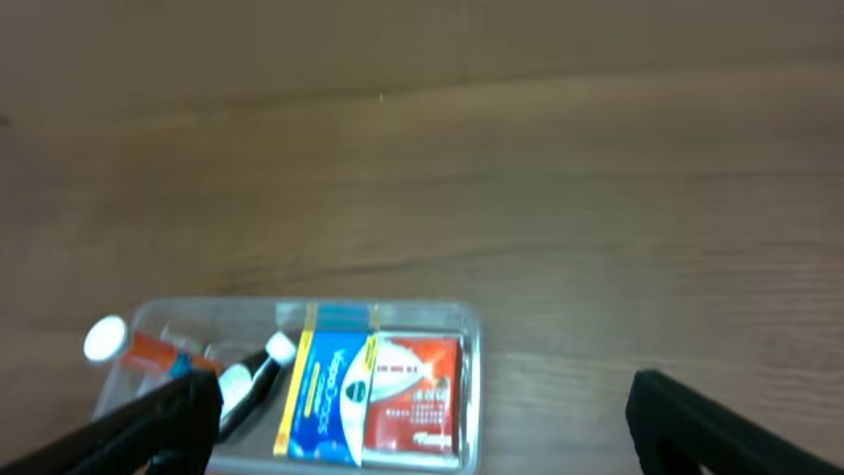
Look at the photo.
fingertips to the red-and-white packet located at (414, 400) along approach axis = 179mm
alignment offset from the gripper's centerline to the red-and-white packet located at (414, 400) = 4mm to the left, 185mm down
